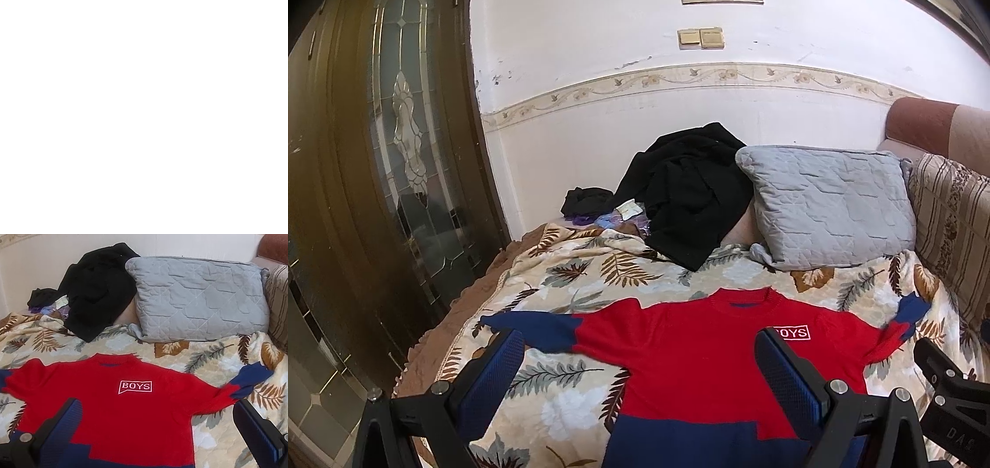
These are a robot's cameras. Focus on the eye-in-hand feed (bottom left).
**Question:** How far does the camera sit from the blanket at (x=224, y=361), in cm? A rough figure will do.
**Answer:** ~54 cm.

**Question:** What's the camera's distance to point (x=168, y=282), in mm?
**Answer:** ~645 mm.

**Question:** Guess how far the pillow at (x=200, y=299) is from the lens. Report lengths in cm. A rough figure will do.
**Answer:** ~64 cm.

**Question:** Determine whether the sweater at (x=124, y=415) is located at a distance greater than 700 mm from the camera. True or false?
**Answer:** False.

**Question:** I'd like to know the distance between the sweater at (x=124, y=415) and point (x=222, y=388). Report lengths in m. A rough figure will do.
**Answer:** ~0.26 m.

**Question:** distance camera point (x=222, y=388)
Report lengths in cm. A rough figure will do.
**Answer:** ~44 cm.

